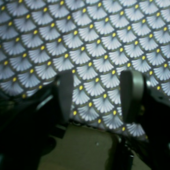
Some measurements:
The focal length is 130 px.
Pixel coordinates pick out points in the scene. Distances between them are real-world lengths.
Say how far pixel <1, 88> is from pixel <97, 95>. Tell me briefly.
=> Around 14.2cm.
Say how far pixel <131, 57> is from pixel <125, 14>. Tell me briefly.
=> Around 7.3cm.
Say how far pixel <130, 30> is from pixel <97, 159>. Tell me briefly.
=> Around 102.1cm.
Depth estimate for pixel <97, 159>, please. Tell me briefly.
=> Maybe 97.6cm.
